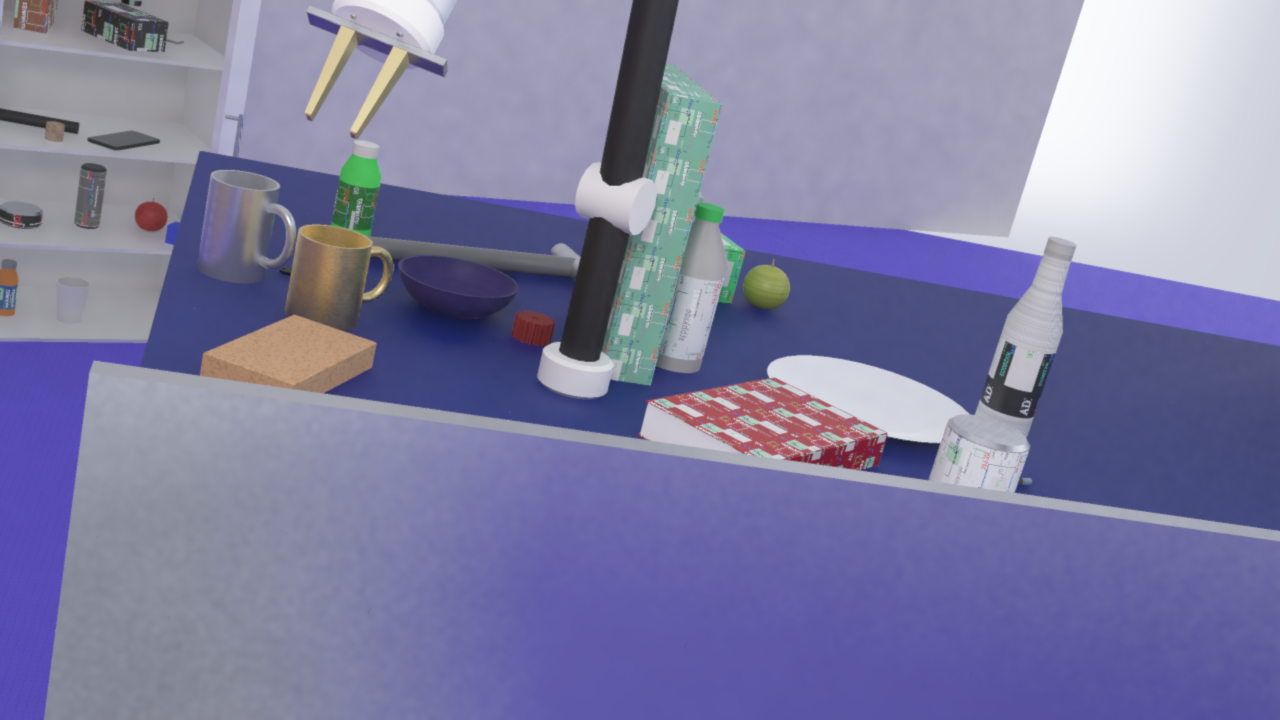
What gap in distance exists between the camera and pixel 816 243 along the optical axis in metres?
5.872

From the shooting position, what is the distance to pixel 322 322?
1.522m

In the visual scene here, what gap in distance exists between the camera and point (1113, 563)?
1.118 meters

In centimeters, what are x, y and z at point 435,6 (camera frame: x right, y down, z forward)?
(-13.9, -24.0, 105.0)

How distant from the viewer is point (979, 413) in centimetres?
168.2

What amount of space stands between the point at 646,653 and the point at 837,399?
26.60 inches

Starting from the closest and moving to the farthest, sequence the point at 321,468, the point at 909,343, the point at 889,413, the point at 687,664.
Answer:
1. the point at 321,468
2. the point at 687,664
3. the point at 889,413
4. the point at 909,343

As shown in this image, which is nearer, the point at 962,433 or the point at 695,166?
the point at 962,433

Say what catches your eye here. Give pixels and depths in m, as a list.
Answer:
- bottle (358, 189): 1.809 m
- hammer (499, 260): 1.842 m

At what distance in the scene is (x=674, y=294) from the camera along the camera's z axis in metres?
1.638

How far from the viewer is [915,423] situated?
1.675 m

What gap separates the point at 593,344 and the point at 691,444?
0.157 metres

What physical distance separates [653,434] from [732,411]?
0.083 metres

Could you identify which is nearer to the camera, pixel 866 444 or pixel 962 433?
pixel 962 433

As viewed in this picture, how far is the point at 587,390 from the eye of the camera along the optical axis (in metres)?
1.508

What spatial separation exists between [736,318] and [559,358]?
0.453m

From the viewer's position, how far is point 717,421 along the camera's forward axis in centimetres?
144.1

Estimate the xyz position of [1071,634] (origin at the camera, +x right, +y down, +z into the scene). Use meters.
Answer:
(0.316, 0.201, 1.134)
